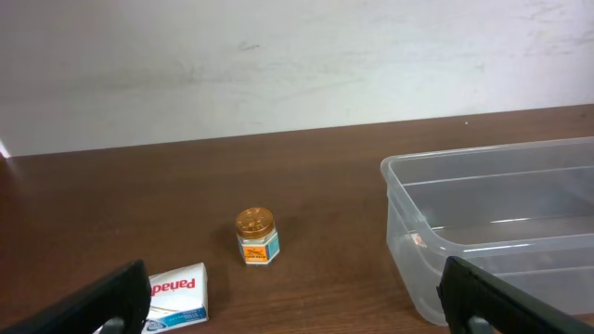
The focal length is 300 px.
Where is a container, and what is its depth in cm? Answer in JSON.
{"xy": [492, 204], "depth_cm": 32.5}
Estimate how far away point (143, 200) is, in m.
0.439
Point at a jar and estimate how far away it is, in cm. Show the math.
Pixel: (254, 222)
Endpoints: (252, 207), (262, 263)
Apparent size = √((262 - 252)² + (263 - 207)²) = 57 px
True size ≈ 5.8 cm
Depth = focal length × true size / apparent size = 300 × 5.8 / 57 = 30.5 cm
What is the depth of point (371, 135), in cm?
57.4
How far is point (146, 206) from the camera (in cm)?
42.5
